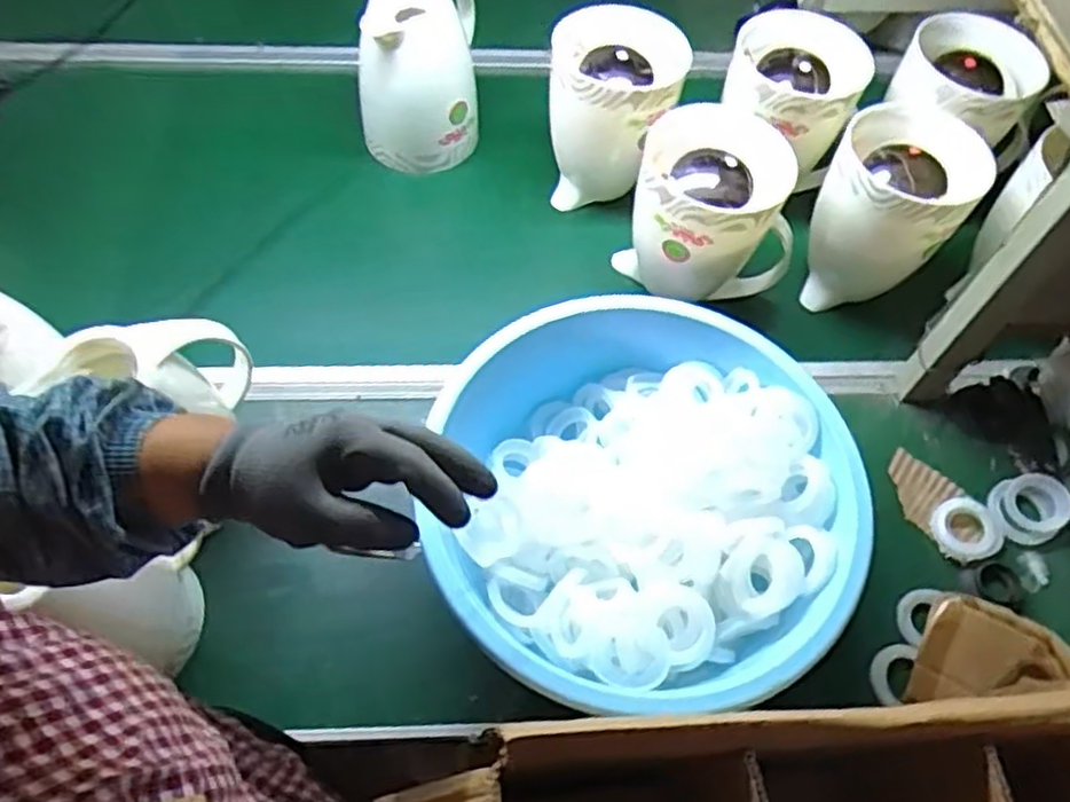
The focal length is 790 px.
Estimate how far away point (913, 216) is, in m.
0.811
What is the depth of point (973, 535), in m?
0.772
